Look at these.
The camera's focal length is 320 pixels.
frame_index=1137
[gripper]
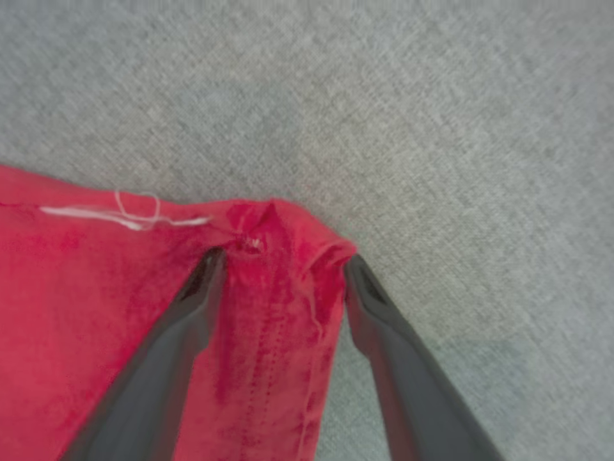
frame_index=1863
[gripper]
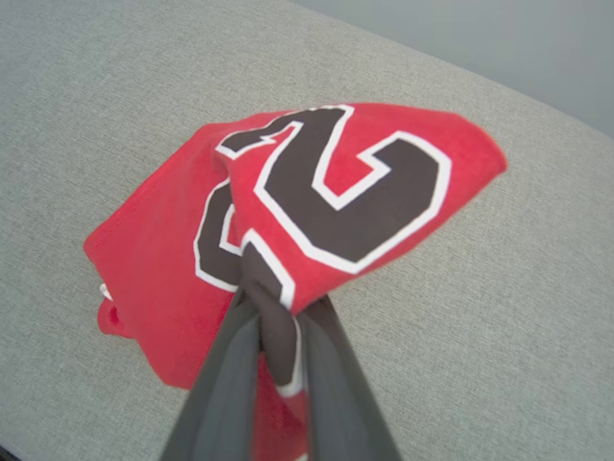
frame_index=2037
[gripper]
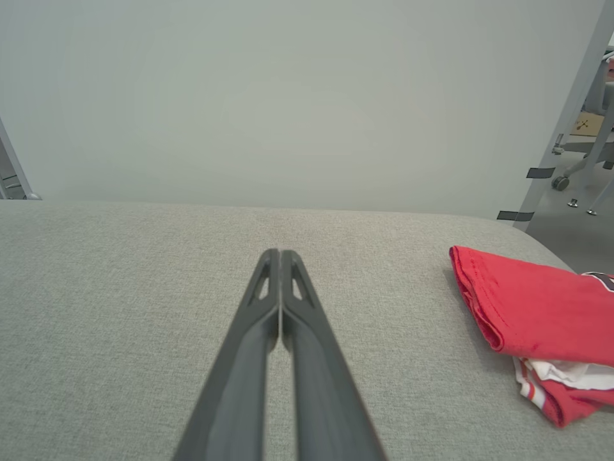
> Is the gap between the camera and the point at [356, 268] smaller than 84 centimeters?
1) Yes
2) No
1
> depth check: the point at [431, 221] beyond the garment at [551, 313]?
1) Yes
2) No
1
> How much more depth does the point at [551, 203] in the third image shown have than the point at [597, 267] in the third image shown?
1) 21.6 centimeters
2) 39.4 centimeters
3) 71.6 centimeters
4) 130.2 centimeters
2
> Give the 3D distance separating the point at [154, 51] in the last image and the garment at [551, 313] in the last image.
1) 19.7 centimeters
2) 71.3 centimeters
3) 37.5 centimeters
2
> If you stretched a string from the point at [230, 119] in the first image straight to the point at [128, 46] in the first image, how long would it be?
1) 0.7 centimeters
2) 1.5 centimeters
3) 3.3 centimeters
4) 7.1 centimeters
3
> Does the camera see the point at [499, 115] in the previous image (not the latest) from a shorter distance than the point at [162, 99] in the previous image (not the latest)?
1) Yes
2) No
2
